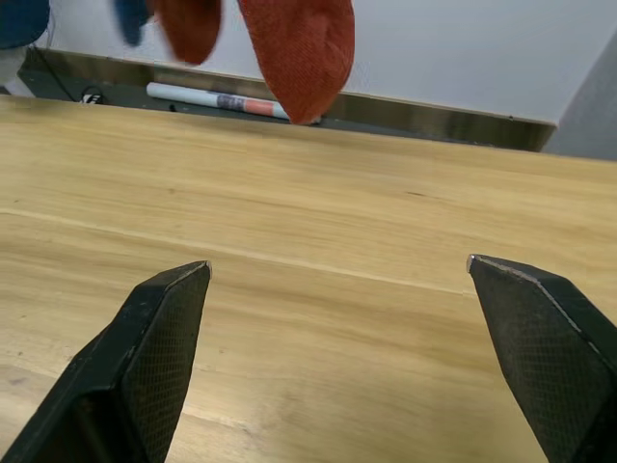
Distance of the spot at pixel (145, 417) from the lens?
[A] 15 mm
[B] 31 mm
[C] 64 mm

[C]

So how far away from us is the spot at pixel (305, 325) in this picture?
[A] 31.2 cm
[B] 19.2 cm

[B]

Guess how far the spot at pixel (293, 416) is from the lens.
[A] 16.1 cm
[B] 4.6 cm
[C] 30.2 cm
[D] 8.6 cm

[A]

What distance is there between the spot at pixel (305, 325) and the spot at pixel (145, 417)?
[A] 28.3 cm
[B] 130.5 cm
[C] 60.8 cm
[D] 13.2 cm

[D]

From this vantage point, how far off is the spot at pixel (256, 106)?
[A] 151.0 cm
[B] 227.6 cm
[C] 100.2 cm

[C]

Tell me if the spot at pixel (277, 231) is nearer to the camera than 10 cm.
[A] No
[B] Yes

[A]

